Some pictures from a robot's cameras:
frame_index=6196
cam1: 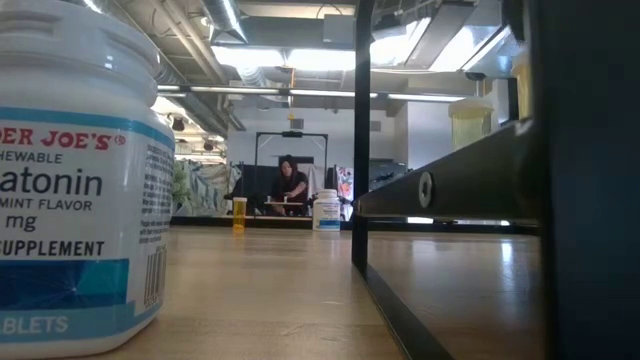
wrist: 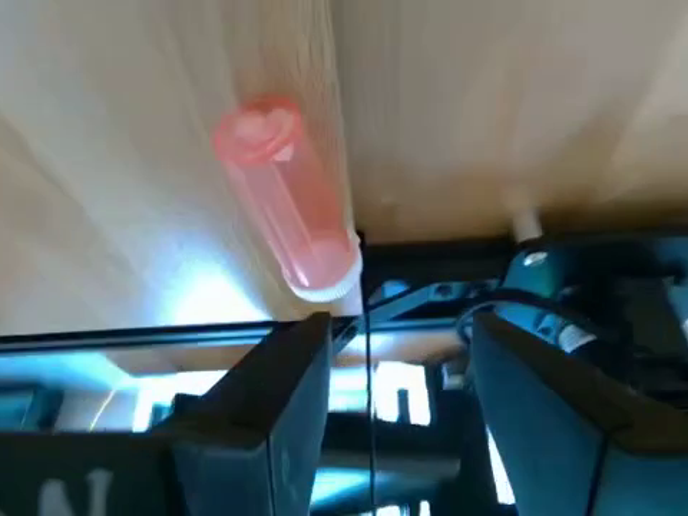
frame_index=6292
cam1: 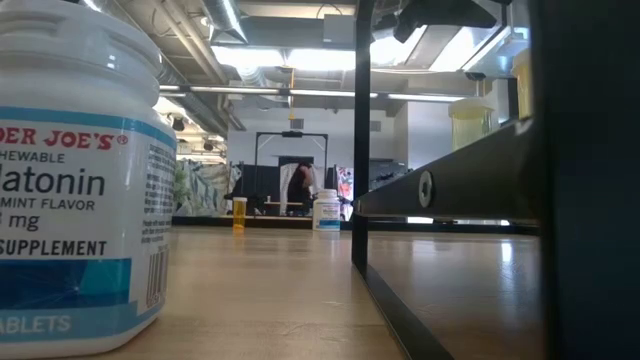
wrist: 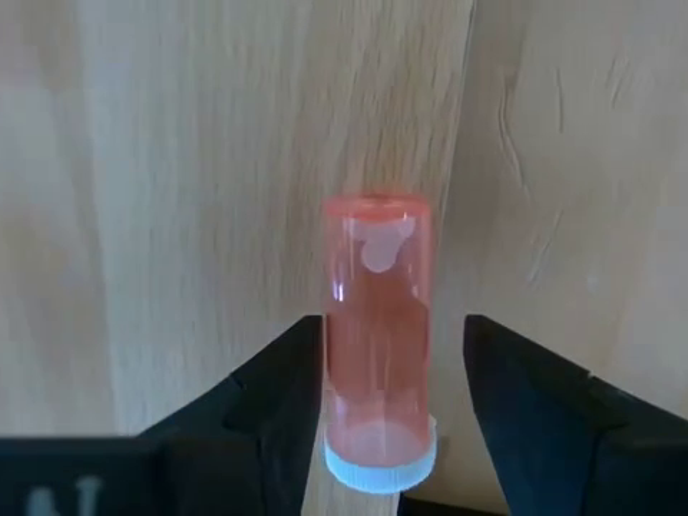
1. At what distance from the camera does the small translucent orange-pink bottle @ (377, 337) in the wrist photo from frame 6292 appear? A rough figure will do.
10 cm
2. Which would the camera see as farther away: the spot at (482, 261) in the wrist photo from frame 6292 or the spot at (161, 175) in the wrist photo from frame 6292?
the spot at (482, 261) in the wrist photo from frame 6292
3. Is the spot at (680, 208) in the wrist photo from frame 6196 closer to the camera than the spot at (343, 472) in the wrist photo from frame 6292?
no
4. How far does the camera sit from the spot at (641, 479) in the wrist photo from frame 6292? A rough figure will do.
5 cm
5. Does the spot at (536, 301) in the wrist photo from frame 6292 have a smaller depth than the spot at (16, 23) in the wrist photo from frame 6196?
no
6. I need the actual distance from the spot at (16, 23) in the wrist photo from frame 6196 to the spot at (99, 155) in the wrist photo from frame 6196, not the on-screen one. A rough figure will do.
4 cm
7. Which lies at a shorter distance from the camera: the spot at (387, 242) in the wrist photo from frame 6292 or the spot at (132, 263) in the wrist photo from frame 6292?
the spot at (387, 242) in the wrist photo from frame 6292
